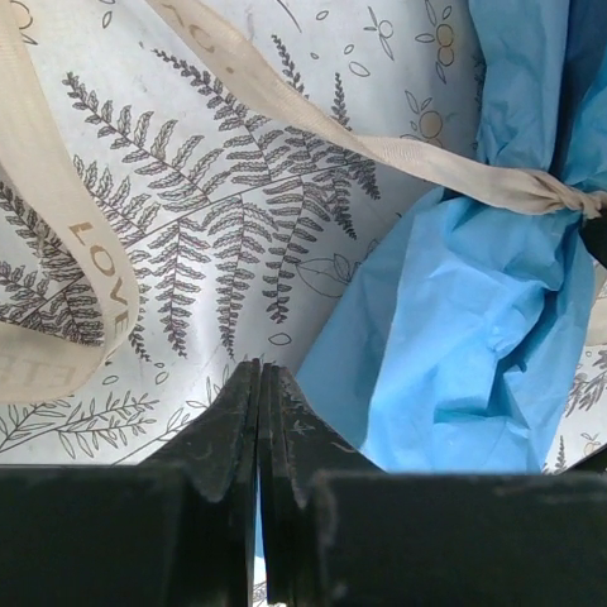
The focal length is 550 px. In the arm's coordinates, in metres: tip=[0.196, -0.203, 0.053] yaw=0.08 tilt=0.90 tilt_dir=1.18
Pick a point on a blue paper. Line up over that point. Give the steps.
Blue paper: pixel (438, 372)
Going straight down, the gripper lands at: (204, 351)
Gap right in the image ≈ 0.061 m
Gap up in the image ≈ -0.004 m
Image right, in the arm's axes = (cos(yaw), sin(yaw)) = (cos(0.08), sin(0.08)) = (0.997, 0.080)
Image up, in the arm's axes = (-sin(yaw), cos(yaw)) = (-0.080, 0.997)
Move = gap right × image right + gap up × image up = 0.061 × (0.997, 0.080) + (-0.004) × (-0.080, 0.997) = (0.061, 0.001) m
Goal = tip + move = (0.196, -0.203) + (0.061, 0.001) = (0.257, -0.202) m
Distance to move = √(0.061² + 0.001²) = 0.061 m
Lined up before moving (within 0.02 m)? 0.061 ≥ 0.02, so no
